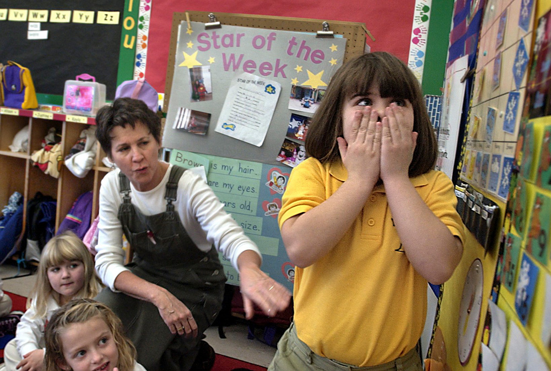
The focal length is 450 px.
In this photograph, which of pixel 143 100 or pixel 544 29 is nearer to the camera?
pixel 544 29

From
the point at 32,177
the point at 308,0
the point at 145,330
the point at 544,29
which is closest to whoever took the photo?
the point at 544,29

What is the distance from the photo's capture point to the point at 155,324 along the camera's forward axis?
67.2 inches

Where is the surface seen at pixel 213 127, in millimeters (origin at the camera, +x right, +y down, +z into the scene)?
(-355, -331, 2592)

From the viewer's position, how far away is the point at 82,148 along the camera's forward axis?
330 cm

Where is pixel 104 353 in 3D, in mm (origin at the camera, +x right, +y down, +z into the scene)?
(-548, 539, 1452)

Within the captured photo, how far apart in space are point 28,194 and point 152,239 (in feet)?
7.44

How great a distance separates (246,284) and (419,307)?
1.36 feet

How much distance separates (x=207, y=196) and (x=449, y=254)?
104cm

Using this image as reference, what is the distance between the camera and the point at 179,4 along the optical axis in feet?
11.0

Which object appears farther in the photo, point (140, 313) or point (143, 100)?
point (143, 100)

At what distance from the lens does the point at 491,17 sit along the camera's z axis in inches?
50.0

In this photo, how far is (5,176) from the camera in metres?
3.71

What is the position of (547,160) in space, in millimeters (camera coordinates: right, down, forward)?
(433, -40, 722)

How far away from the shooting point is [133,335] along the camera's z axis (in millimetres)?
1695

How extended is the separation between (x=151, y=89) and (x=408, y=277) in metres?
2.35

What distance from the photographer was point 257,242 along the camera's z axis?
8.41 ft

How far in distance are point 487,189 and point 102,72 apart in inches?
130

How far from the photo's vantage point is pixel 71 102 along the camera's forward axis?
337 centimetres

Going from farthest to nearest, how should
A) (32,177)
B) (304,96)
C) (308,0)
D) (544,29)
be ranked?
(32,177)
(308,0)
(304,96)
(544,29)

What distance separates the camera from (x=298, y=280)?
112cm

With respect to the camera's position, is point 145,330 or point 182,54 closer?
point 145,330

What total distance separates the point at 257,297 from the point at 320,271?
0.16 m
